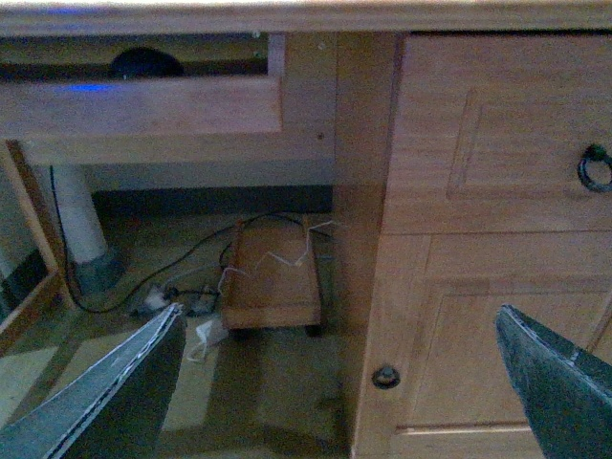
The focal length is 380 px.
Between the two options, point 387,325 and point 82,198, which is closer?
point 387,325

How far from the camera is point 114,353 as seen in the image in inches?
3.15

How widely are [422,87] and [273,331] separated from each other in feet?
2.771

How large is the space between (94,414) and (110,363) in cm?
1.3

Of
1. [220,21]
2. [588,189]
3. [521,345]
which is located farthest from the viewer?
[588,189]

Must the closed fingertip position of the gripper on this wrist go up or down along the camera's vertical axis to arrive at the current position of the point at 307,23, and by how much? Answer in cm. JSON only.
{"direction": "up", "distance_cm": 17.9}

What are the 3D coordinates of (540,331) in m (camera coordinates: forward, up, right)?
(0.088, -0.023, 0.055)

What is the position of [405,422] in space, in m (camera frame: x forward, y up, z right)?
(0.601, -0.299, 0.158)

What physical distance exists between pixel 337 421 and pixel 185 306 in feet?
1.892

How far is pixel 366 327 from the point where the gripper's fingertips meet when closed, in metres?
0.425

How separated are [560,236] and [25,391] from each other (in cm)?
112.8

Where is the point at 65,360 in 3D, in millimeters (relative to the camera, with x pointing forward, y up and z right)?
(989, -331, -632)

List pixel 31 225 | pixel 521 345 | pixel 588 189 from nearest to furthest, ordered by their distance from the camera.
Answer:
pixel 521 345
pixel 588 189
pixel 31 225

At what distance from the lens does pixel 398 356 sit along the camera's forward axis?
52.3cm

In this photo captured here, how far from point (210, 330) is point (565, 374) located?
1046mm

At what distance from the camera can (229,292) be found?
110.1 centimetres

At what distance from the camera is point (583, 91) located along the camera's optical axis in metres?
0.332

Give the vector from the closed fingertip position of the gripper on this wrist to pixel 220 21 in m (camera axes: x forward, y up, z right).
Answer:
(0.174, 0.177, -0.070)

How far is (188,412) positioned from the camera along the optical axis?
848 millimetres

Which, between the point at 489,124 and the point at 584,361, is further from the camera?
the point at 489,124

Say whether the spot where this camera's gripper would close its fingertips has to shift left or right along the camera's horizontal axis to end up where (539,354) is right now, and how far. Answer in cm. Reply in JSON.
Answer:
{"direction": "right", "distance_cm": 4.4}

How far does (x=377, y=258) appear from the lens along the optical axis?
43.1cm

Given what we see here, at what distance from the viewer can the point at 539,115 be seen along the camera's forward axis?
341 millimetres

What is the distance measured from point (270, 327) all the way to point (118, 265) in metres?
0.584

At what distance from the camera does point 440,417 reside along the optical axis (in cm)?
59.9

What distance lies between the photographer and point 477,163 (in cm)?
37.0

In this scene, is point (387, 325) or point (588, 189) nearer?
point (588, 189)
